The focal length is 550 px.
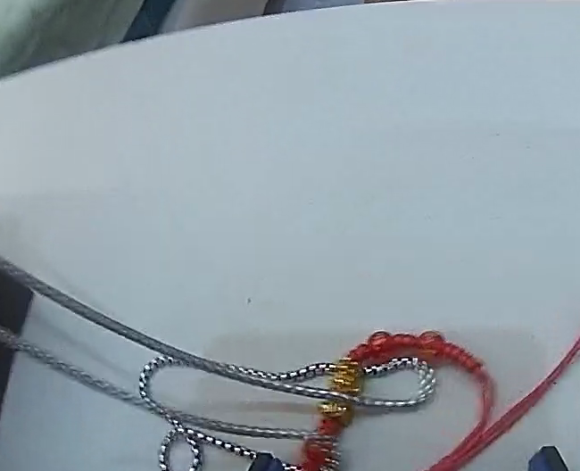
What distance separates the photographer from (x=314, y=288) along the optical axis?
15.3cm

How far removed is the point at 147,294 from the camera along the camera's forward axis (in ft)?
0.560

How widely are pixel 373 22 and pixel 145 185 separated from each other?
4.21 inches

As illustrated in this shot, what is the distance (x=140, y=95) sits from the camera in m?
0.226

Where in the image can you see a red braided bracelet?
(386, 411)

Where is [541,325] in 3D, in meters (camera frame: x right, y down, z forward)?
(0.063, 0.022, 0.127)

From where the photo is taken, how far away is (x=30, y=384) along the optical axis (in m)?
0.168

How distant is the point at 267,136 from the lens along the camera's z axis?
0.190m

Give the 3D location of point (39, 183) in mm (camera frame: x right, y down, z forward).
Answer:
(-108, -25, 218)

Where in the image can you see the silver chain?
(229, 369)

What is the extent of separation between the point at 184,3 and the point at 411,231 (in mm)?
549

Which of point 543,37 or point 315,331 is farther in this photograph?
point 543,37

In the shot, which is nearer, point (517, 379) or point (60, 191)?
point (517, 379)

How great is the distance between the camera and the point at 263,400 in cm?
14.1

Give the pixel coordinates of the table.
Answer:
(492, 153)

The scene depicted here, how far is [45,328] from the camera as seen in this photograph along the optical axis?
0.178m

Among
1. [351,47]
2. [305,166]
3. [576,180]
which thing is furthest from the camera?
[351,47]

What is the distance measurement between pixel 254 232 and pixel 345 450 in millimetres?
72

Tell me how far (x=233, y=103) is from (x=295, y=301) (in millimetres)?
88

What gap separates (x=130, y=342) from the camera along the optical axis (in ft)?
0.537
